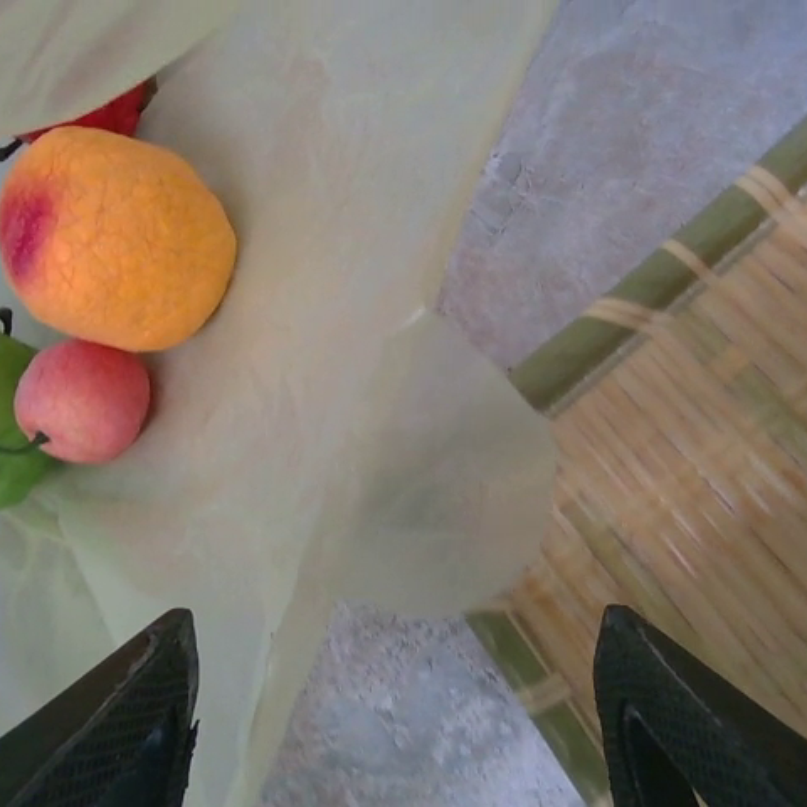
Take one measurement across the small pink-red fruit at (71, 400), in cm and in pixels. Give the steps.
True size ~ 4.0 cm
Edge pixels: (17, 386), (147, 420)
Size in pixels = sqrt((147 - 17)**2 + (420 - 386)**2) = 134 px
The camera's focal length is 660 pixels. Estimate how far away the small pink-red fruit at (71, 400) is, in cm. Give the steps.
Distance from the camera = focal length * true size / size in pixels = 660 * 4.0 / 134 = 19.7 cm
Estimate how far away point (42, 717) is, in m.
0.064
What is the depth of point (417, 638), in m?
0.147
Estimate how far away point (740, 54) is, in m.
0.123
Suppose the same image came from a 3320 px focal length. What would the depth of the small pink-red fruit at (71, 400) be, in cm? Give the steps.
Distance from the camera = focal length * true size / size in pixels = 3320 * 4.0 / 134 = 99.1 cm
